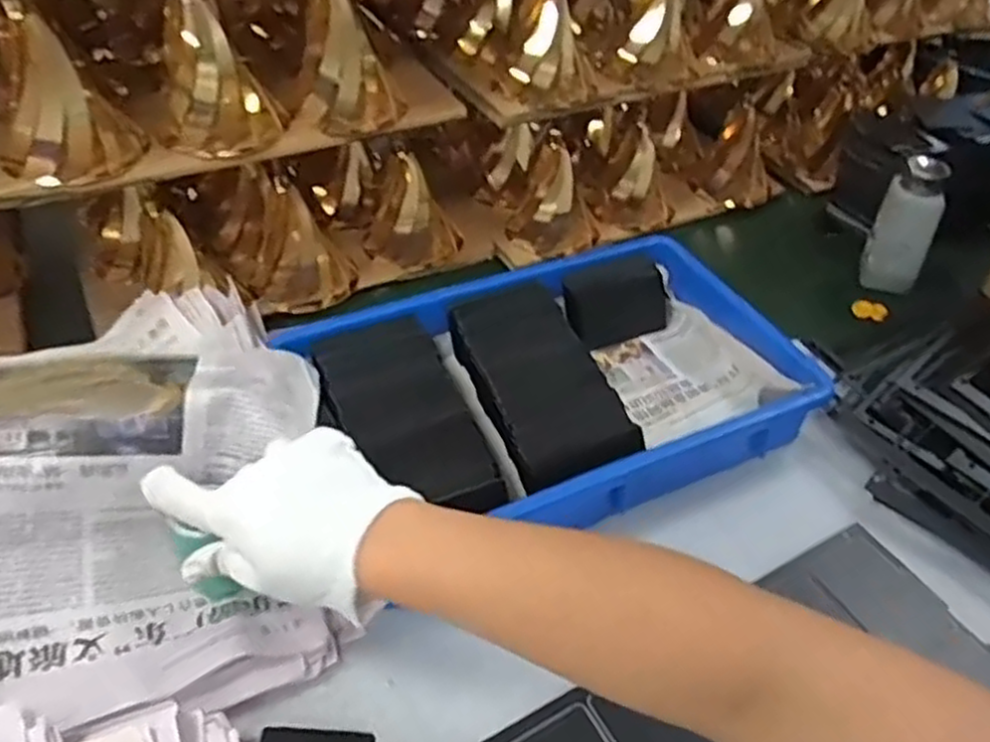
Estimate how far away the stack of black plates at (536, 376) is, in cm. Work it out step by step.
Endpoints: (495, 292), (589, 471)
Real size ~ 15.8 cm
Size in pixels = sqrt((589 - 495)**2 + (471 - 292)**2) = 202 px
Focal length ~ 740 px
Depth = focal length * real size / size in pixels = 740 * 15.8 / 202 = 57.9 cm
